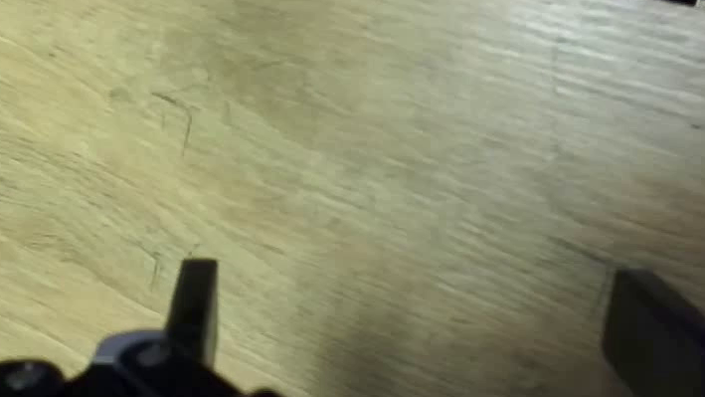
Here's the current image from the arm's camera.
For this image, determine the depth of the surface at (225, 94). Answer in cm. No need to be exact.
=> around 26 cm
Please determine how far apart the surface at (18, 59) and the surface at (402, 267) are. Answer in cm. No need to be exact.
=> around 18 cm
please estimate depth for the surface at (402, 267)
Answer in cm. No need to be exact.
=> around 24 cm
how far is the surface at (315, 131) from the surface at (594, 348) in real life
Answer in cm. No need to be exact.
=> around 11 cm
Range to the surface at (109, 3), in cm? No need to be exact.
=> around 27 cm
What's the distance from my viewpoint to the surface at (315, 131), in cm? No need to be exact.
=> around 25 cm
